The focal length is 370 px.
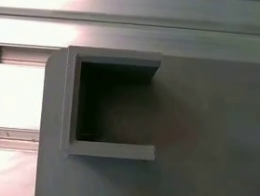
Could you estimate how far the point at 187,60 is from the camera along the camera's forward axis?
17.5cm

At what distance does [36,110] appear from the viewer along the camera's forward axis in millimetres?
172

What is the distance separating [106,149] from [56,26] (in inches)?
3.06

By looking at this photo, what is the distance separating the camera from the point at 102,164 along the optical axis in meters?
0.166

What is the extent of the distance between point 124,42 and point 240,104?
2.41 inches

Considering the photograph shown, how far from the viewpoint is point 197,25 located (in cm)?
18.4

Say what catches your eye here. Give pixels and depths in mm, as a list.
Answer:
- empty square pocket (111, 113): 168 mm
- grey fixture plate (246, 118): 172 mm

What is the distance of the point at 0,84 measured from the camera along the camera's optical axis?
0.568ft

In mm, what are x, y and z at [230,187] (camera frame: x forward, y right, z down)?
(168, 46, 41)

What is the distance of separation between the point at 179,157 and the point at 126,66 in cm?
5.4

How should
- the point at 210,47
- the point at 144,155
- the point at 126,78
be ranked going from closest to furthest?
the point at 144,155 < the point at 126,78 < the point at 210,47

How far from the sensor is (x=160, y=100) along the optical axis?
0.562 feet

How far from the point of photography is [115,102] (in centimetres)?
16.9

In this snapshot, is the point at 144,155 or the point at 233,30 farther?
the point at 233,30

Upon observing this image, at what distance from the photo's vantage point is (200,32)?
0.183 meters

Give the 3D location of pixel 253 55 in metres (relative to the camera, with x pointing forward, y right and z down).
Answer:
(0.183, 0.059, -0.020)

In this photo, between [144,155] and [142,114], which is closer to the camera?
[144,155]
